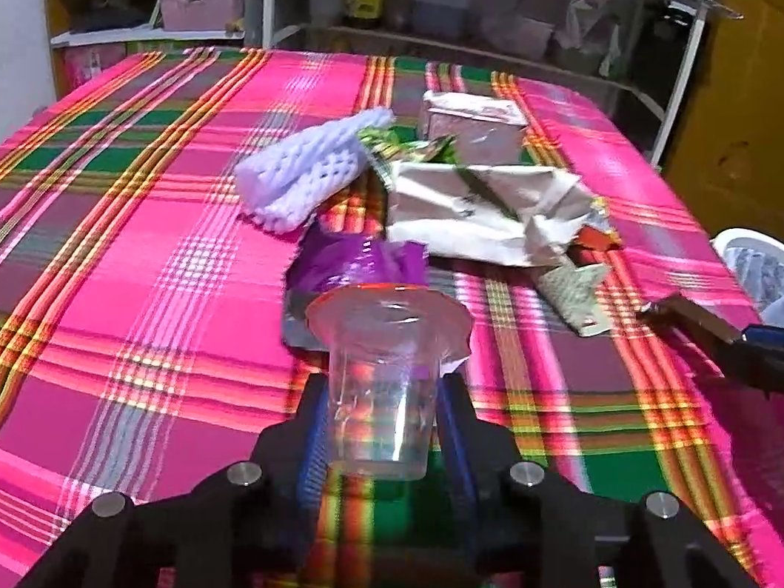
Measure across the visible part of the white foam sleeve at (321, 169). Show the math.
Physical size: about 3.7 cm
Edges: (302, 130), (333, 194)
Size in the image = sqrt((333 - 302)^2 + (194 - 130)^2) = 71 px
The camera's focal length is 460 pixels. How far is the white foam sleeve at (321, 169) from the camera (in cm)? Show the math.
Distance from the camera = focal length * physical size / size in the image = 460 * 3.7 / 71 = 24.0 cm
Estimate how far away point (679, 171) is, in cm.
110.9
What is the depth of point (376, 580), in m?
0.109
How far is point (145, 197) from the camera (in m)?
0.242
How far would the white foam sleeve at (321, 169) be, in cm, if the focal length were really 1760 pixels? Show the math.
Distance from the camera = focal length * physical size / size in the image = 1760 * 3.7 / 71 = 91.7 cm
